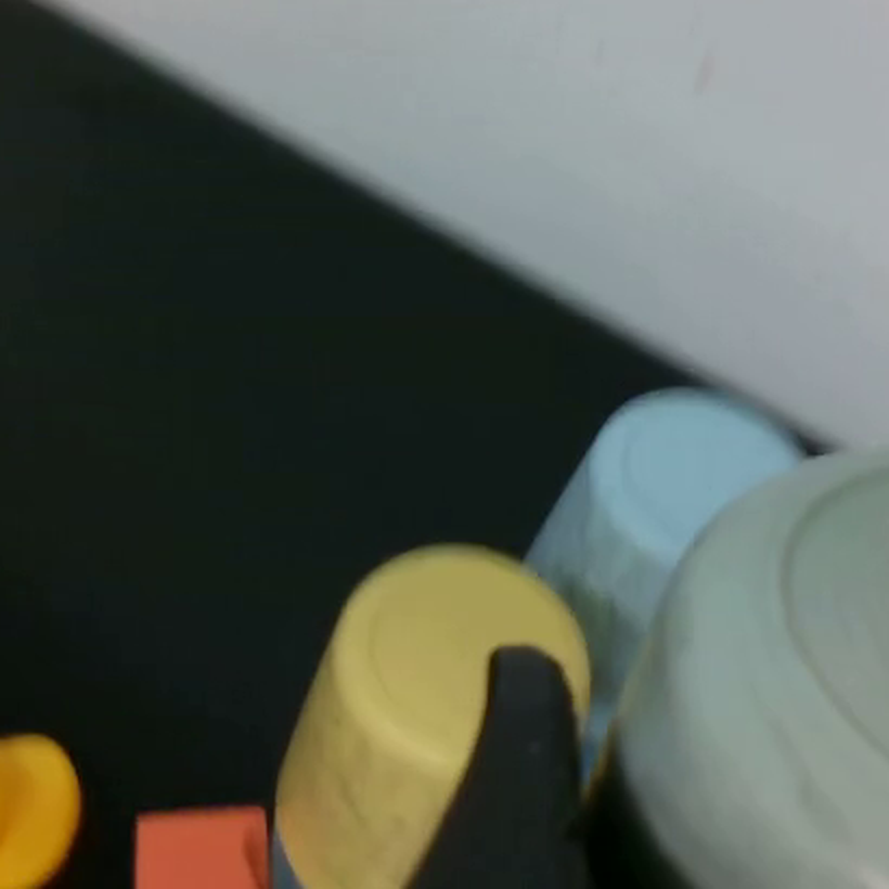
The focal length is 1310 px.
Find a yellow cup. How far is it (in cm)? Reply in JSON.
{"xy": [389, 720], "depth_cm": 27.6}
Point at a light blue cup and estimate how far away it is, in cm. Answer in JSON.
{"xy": [673, 456], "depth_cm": 34.0}
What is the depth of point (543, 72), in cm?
53.9
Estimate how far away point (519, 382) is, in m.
0.557
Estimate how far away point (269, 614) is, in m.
0.466
